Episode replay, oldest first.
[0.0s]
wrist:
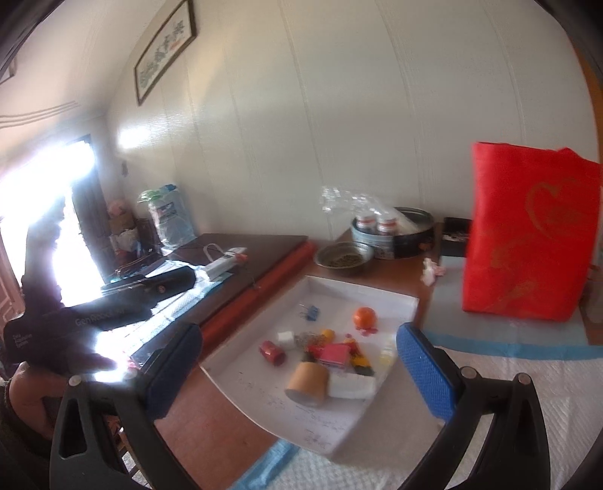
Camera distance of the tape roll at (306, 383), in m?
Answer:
0.261 m
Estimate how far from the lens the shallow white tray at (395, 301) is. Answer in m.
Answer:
0.393 m
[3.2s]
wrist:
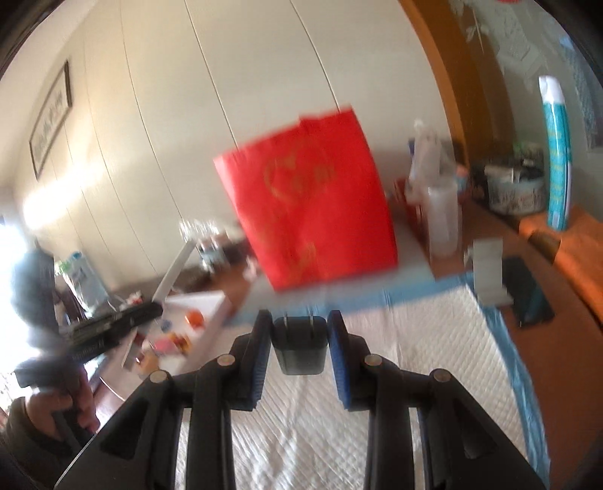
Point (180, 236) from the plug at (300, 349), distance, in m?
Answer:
1.080 m
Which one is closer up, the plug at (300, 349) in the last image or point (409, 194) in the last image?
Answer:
the plug at (300, 349) in the last image
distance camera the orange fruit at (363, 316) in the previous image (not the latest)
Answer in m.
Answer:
0.377 m
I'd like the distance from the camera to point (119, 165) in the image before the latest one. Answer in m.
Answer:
2.250 m
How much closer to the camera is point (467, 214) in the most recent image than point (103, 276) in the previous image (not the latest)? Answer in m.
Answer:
1.712 m
